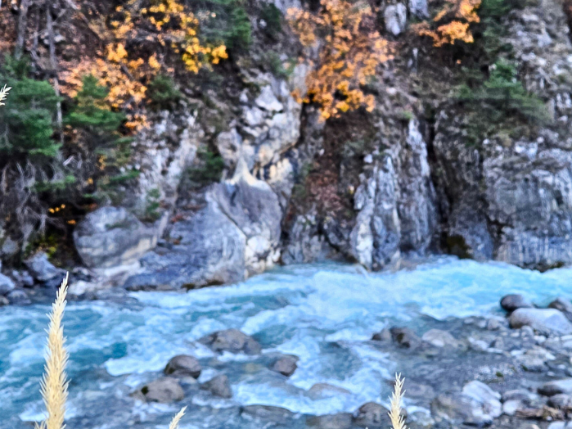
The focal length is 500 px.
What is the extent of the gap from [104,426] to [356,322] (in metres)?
4.27

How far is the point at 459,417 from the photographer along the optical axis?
5139 millimetres

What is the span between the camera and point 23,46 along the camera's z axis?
9477mm

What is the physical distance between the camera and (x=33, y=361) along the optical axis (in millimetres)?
6484

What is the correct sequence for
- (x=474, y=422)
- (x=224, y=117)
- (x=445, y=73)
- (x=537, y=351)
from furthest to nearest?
1. (x=445, y=73)
2. (x=224, y=117)
3. (x=537, y=351)
4. (x=474, y=422)

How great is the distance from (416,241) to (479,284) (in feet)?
6.73

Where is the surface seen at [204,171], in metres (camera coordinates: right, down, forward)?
(-1.60, -0.84, 10.22)

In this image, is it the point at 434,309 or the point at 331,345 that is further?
the point at 434,309

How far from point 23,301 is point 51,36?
15.8ft

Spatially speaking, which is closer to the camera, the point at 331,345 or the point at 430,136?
the point at 331,345

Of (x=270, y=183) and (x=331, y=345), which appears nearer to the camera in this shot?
(x=331, y=345)

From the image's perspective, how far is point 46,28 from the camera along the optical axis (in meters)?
9.84

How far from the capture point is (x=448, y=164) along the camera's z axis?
12.2 m

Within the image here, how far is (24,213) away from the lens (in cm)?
876

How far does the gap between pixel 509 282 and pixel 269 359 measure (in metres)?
5.66

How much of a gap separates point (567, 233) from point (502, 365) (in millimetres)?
6022

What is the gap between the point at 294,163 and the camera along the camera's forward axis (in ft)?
38.2

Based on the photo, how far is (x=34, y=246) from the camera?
29.2 ft

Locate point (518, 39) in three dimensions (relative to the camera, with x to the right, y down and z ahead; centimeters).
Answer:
(597, -446, 1285)

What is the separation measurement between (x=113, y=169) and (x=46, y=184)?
1.25 m

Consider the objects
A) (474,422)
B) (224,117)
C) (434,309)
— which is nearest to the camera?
(474,422)

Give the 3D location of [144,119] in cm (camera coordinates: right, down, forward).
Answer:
(-266, -177, 990)

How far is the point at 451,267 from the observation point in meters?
10.9
